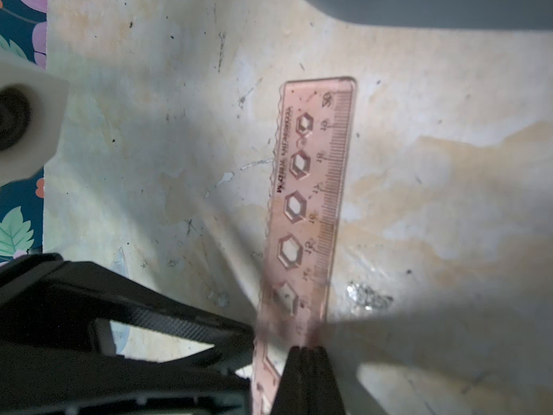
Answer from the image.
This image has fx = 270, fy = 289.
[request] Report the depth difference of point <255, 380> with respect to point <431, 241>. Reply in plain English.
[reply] Taking point <431, 241> as the reference, point <255, 380> is farther away by 53 millimeters.
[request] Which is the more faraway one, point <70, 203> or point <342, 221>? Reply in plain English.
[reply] Measured from the camera, the farther of point <70, 203> and point <342, 221> is point <70, 203>.
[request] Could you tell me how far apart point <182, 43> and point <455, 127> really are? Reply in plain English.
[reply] Measured in 3D, the distance from point <182, 43> to point <455, 127> is 141 millimeters.
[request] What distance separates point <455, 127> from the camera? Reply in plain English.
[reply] Point <455, 127> has a depth from the camera of 63 millimeters.
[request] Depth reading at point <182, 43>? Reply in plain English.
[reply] The distance from the camera to point <182, 43> is 148 millimeters.
